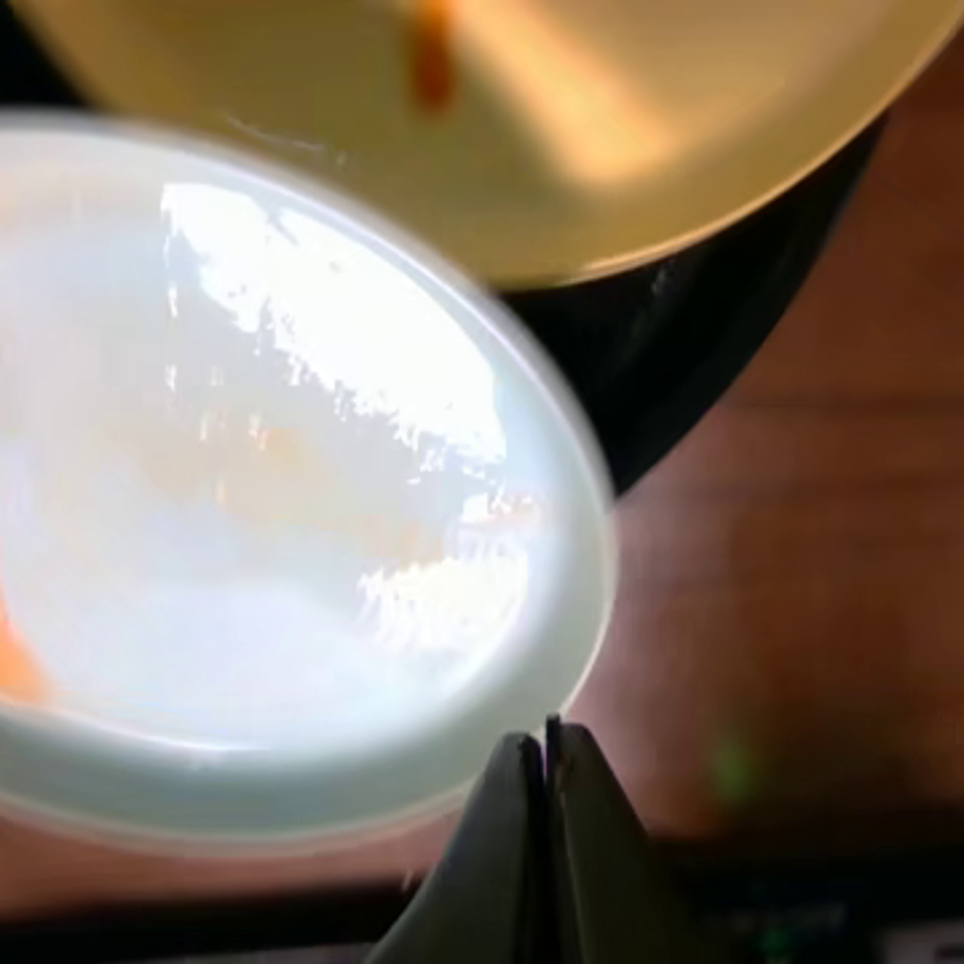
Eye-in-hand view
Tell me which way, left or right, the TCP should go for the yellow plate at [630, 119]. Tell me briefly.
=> Right for the yellow plate.
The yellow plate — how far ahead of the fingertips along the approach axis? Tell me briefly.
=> 11.7 centimetres or so.
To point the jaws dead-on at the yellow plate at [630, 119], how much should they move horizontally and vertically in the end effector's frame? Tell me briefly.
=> It's 2.2 centimetres to the right and 6.4 centimetres up.
